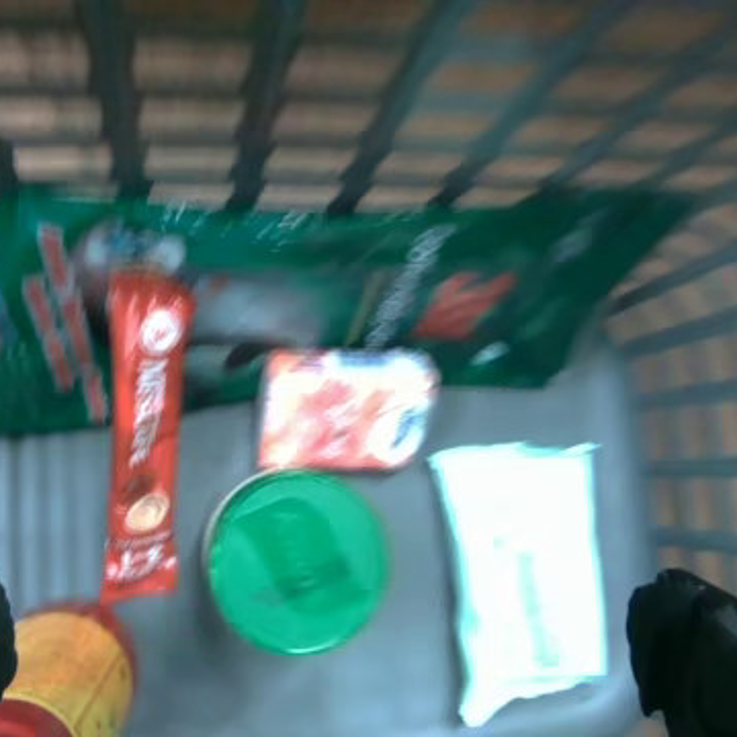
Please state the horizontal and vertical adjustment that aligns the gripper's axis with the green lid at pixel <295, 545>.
Left 1.2 cm and down 9.0 cm.
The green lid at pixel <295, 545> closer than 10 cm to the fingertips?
No.
